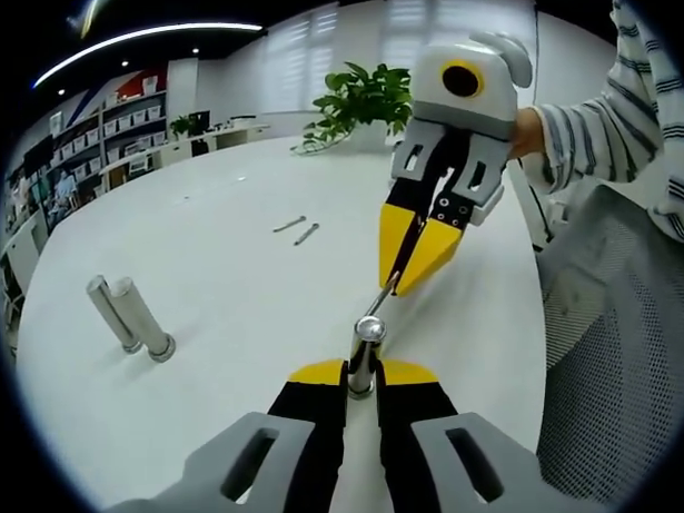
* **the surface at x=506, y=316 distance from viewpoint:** 17.6 cm.
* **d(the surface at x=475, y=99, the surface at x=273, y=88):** 412.2 cm.
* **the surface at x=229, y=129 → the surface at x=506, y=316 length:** 351.5 cm.
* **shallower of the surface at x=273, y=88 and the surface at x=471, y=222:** The surface at x=471, y=222.
